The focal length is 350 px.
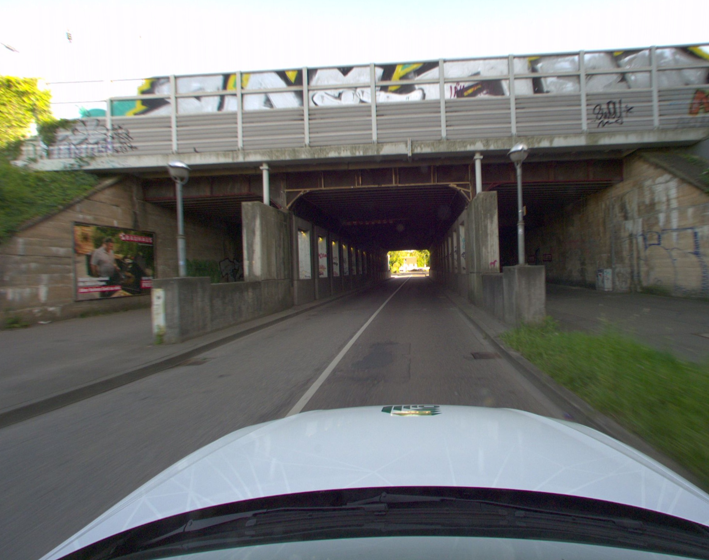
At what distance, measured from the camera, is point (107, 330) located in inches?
422

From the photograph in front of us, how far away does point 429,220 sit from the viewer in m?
24.3

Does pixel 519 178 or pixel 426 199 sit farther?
pixel 426 199

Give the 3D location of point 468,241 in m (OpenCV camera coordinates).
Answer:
(4.56, -1.53, 13.48)

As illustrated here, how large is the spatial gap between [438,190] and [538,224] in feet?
35.7

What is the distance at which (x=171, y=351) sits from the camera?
7733 millimetres

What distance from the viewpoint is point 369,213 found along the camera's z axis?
20699mm

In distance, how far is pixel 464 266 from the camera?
53.6 feet

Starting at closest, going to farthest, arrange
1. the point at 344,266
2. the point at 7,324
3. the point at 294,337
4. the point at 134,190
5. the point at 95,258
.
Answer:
the point at 294,337 → the point at 7,324 → the point at 95,258 → the point at 134,190 → the point at 344,266

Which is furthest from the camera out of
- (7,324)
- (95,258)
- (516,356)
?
(95,258)

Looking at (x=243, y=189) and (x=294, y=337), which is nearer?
(x=294, y=337)

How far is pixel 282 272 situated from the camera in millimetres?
14046

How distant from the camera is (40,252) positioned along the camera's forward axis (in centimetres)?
1232

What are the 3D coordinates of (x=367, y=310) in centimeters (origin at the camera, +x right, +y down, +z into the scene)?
(59, 114, 1335)

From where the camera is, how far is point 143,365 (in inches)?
265

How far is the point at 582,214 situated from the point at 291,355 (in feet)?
53.8

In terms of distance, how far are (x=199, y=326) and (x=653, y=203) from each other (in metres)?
14.7

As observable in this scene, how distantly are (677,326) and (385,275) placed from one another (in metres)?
48.9

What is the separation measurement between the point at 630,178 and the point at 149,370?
16132 millimetres

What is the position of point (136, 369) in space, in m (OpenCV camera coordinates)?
(-3.53, 1.45, 6.54)

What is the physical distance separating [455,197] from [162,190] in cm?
1270

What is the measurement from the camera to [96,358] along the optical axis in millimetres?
7358
